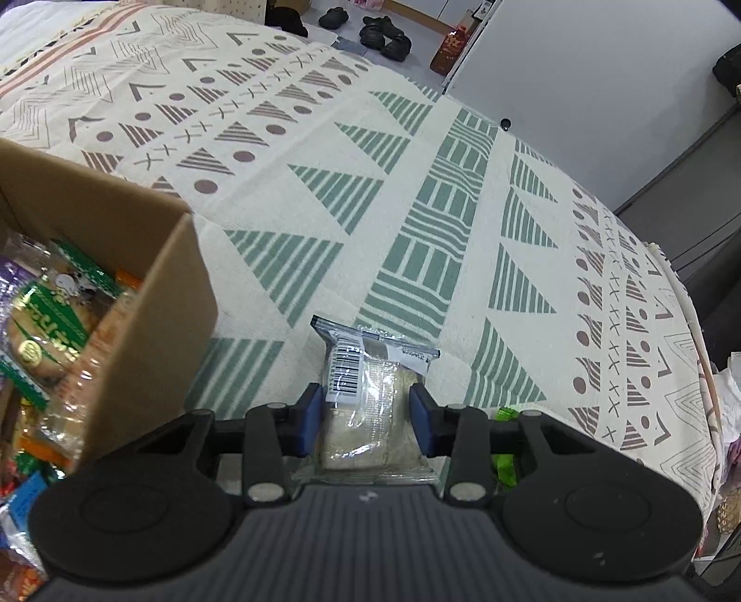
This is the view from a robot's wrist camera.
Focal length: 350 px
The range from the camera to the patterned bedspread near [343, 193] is 24.6 centimetres.
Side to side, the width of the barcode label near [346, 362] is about 1.4 centimetres.
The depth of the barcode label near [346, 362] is 14.6 centimetres.
